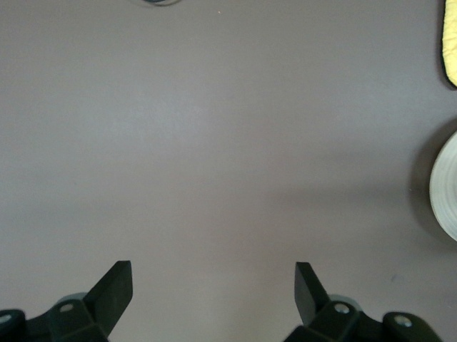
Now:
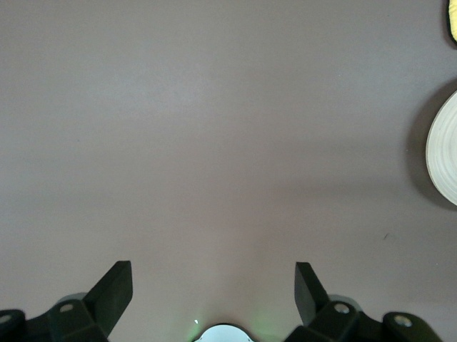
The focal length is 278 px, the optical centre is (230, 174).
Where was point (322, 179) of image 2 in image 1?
[324, 220]
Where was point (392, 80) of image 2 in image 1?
[391, 120]
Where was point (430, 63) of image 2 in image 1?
[429, 103]
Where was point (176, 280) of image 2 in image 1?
[175, 326]
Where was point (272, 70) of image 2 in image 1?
[270, 112]
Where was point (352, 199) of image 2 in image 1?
[356, 240]
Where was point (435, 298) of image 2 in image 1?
out of view
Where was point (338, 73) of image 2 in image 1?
[337, 114]
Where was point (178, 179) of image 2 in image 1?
[176, 222]
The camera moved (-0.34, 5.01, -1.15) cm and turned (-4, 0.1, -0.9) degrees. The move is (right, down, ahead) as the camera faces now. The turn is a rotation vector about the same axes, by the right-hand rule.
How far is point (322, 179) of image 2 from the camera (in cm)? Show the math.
Same point in image 1: (324, 220)
Lens distortion: small
Corrected for the turn = (324, 220) rotated by (4, -0.1, 0.9) degrees = (322, 202)
Shift in y = 202 - 179 = 23 px
Pixels from centre = 202 - 174 = 28 px
Depth = (focal length × move down - pixels from centre × move ahead) / shift = (278 × 5.01 - 28 × (-1.15)) / 23 = (1392.78 - (-32.2)) / 23 = 1424.98 / 23 = 62.0 cm
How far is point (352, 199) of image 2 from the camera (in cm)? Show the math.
Same point in image 1: (356, 240)
Lens distortion: small
Corrected for the turn = (356, 240) rotated by (4, -0.1, 0.9) degrees = (353, 222)
Shift in y = 222 - 199 = 23 px
Pixels from centre = 222 - 174 = 48 px
Depth = (focal length × move down - pixels from centre × move ahead) / shift = (278 × 5.01 - 48 × (-1.15)) / 23 = (1392.78 - (-55.2)) / 23 = 1447.98 / 23 = 63.0 cm
